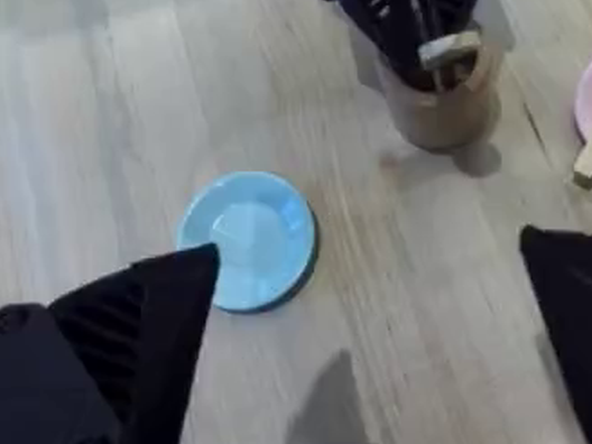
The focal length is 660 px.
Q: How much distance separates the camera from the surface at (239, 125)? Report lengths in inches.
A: I'd estimate 15.9 in.
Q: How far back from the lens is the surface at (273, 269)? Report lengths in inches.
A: 14.5 in, roughly.
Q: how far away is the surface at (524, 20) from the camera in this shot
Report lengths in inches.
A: About 14.9 in from the camera.
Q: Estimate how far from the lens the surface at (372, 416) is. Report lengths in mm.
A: Maybe 338 mm.
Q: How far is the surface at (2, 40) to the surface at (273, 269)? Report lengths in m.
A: Roughly 0.260 m.
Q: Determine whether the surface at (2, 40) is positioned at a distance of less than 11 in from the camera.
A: No.
